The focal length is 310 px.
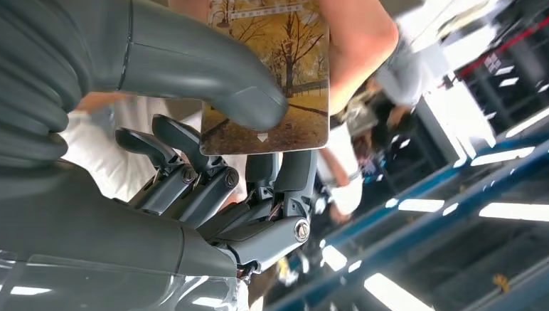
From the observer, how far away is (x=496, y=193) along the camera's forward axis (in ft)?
12.08

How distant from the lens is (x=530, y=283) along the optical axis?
1.94 meters

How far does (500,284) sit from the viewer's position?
204.5 cm

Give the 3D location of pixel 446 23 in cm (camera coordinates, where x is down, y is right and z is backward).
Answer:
(-24.7, 32.1, -56.8)

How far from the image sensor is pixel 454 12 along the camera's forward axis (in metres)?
0.54

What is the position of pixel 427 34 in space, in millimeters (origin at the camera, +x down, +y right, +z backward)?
(-237, 301, -597)

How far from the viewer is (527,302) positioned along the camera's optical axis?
1916 millimetres

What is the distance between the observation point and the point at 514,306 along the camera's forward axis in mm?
1919

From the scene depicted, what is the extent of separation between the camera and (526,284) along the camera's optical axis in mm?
1937

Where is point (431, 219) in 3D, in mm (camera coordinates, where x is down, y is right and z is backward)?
(777, 1902, -3648)

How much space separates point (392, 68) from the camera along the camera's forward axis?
242.3cm

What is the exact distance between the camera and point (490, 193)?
12.123 ft
